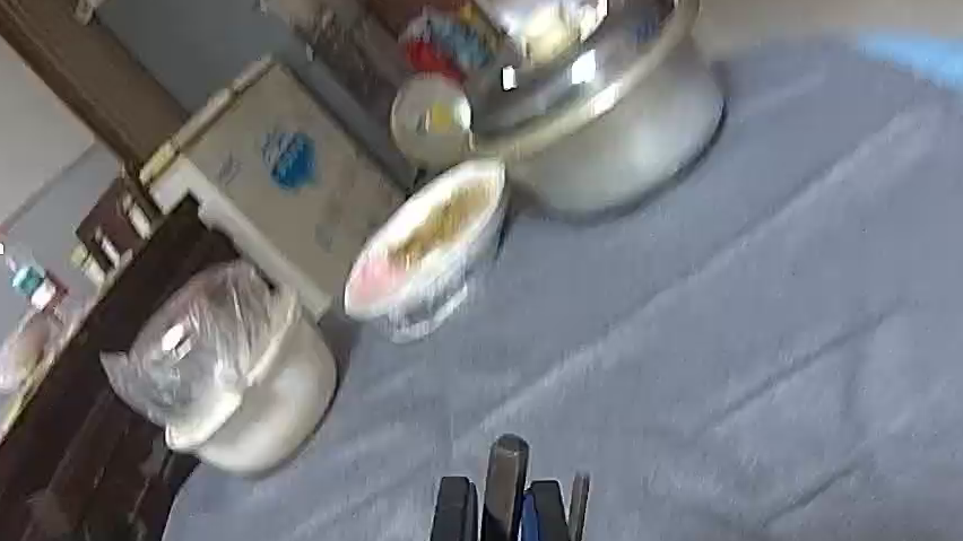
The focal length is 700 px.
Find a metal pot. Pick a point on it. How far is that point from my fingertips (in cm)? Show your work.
Where the fingertips would meet: at (494, 506), depth ~ 12.9 cm
Metal pot: at (593, 128), depth ~ 45.5 cm
Forward = object depth - fingertip depth = 45.5 - 12.9 = 32.6 cm
Right of the fingertips ~ 7.0 cm
Down from the fingertips ~ -16.3 cm
Distance = sqrt(forward**2 + right**2 + down**2) = sqrt(32.6**2 + 7.0**2 + (-16.3)**2) = 37.1 cm
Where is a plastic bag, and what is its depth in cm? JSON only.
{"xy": [192, 357], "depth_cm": 53.7}
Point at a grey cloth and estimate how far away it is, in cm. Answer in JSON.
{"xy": [920, 398], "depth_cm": 24.6}
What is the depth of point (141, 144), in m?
2.549
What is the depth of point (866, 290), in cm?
30.4
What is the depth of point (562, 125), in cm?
44.7
